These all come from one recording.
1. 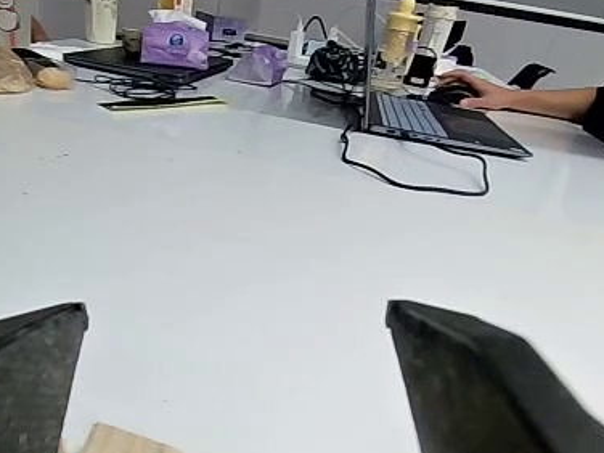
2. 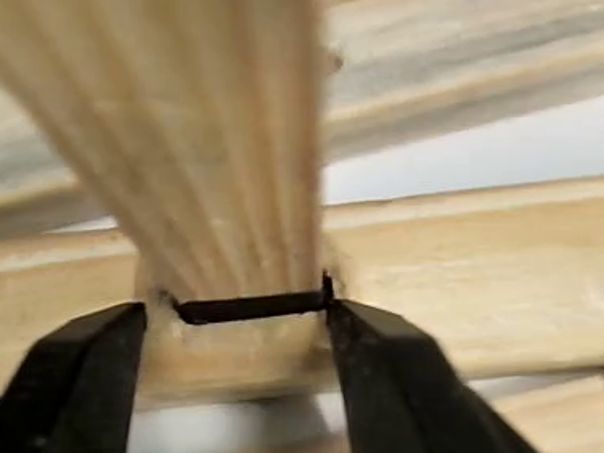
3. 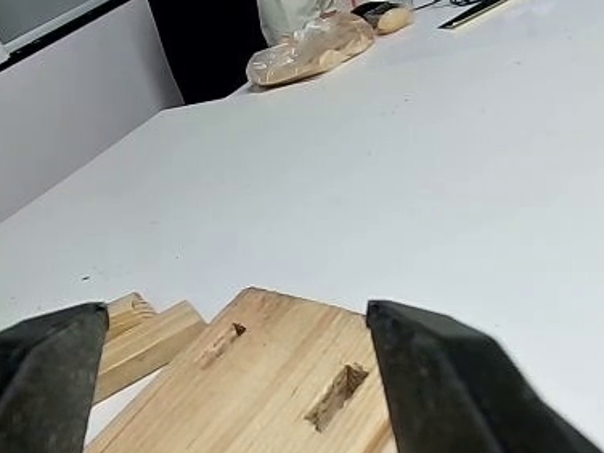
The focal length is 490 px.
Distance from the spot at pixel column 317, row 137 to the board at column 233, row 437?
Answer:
36.1 cm.
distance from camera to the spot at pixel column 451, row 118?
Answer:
42.1 cm.
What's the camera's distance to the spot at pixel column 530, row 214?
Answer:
28.4 cm.
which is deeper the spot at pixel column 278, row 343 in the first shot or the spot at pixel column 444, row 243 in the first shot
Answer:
The spot at pixel column 444, row 243 in the first shot.
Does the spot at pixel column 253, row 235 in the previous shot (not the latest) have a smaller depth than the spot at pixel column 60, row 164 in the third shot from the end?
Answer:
Yes.
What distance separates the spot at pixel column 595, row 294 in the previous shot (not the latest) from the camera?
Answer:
11.2 cm.
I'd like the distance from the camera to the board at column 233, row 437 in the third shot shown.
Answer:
19.9 cm.
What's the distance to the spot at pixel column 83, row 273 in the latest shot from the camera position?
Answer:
46.8 cm.
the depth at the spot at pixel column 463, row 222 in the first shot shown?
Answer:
43.0 cm.
